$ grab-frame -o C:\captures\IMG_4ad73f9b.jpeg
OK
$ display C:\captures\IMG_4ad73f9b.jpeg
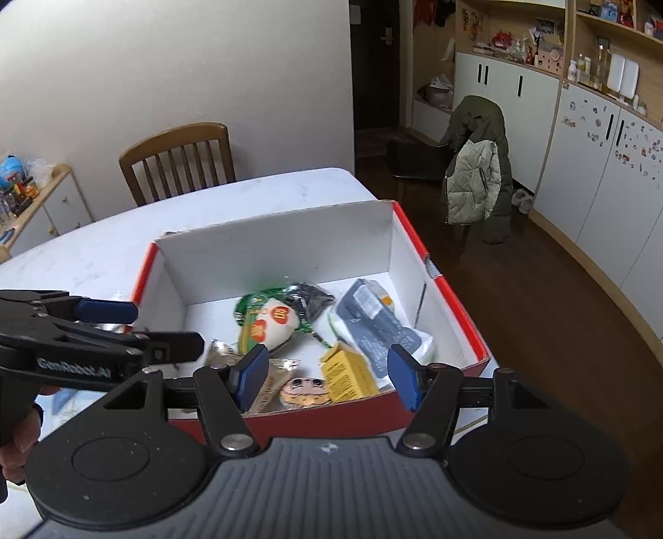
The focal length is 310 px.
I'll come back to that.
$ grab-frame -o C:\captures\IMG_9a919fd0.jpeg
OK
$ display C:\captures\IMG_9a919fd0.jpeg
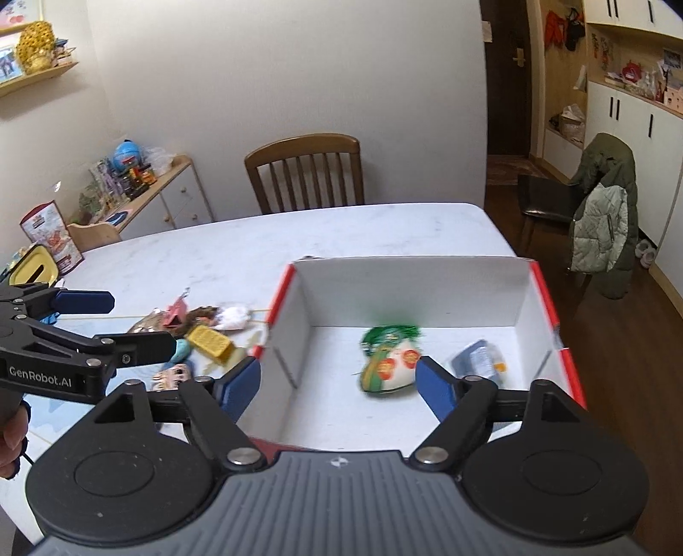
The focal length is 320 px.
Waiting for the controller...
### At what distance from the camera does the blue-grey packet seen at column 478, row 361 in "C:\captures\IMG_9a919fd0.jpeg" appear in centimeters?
27.4

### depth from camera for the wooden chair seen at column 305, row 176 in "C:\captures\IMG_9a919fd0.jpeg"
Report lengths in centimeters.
122.0

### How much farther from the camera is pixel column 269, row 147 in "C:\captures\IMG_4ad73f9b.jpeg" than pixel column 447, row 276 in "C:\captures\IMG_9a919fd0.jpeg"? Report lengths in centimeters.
89.2

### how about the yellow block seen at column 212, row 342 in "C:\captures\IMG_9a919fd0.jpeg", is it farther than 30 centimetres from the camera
yes

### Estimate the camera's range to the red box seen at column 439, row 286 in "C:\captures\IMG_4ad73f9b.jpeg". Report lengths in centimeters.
24.6

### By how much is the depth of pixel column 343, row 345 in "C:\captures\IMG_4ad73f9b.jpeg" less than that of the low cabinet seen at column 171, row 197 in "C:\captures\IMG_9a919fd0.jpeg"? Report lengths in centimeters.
80.7

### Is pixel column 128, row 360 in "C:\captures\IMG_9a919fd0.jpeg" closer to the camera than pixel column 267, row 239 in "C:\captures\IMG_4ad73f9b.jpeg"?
yes

